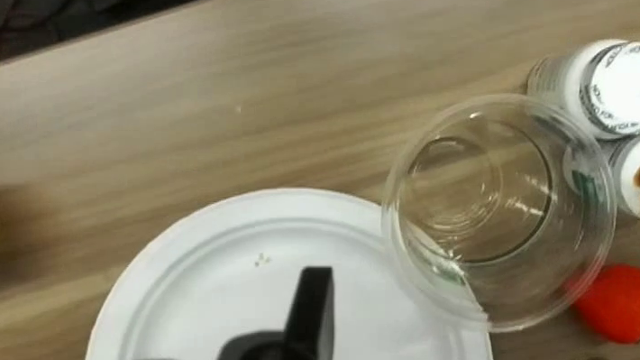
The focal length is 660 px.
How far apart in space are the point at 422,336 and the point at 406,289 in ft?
0.096

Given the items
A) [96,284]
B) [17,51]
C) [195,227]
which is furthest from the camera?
[17,51]

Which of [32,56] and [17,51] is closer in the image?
[32,56]

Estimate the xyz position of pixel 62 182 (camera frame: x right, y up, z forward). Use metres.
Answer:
(-0.135, -0.002, 0.367)

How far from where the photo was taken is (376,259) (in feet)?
1.191

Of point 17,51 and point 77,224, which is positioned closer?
point 77,224

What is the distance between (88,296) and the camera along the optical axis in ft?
1.227

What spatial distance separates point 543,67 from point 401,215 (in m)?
0.108

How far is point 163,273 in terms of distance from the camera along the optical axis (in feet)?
1.153

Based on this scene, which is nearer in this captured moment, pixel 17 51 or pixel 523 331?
pixel 523 331

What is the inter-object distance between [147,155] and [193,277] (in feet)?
0.228

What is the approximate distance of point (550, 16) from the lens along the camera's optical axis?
353 mm

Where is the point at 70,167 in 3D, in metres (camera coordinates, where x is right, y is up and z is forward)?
(-0.131, 0.006, 0.366)

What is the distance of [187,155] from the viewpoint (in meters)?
0.365

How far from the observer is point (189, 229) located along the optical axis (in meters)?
0.349

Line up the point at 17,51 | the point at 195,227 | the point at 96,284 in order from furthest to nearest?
the point at 17,51 > the point at 96,284 > the point at 195,227

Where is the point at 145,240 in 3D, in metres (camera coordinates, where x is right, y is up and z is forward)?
(-0.094, -0.033, 0.370)

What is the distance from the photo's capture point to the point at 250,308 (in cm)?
37.2

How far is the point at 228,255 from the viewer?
0.365 meters

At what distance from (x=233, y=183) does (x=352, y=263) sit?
3.08 inches

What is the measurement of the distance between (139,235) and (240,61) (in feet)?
0.356

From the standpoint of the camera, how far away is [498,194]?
364 millimetres

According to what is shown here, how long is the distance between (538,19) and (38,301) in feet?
1.024
